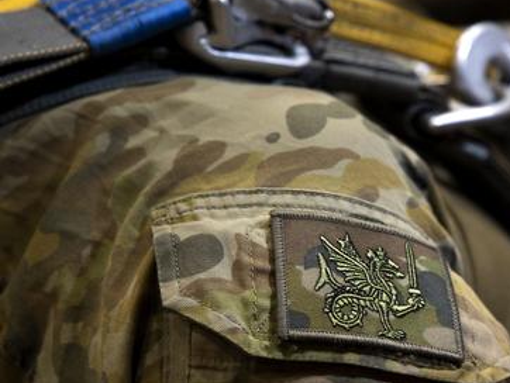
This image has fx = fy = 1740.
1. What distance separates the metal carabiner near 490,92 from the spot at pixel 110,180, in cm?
25.9
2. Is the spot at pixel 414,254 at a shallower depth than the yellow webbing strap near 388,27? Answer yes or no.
yes
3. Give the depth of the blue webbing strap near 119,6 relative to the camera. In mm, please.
781
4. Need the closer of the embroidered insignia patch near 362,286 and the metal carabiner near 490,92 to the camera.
embroidered insignia patch
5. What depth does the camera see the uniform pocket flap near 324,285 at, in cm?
68.7
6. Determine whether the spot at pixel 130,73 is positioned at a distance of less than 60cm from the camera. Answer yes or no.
no
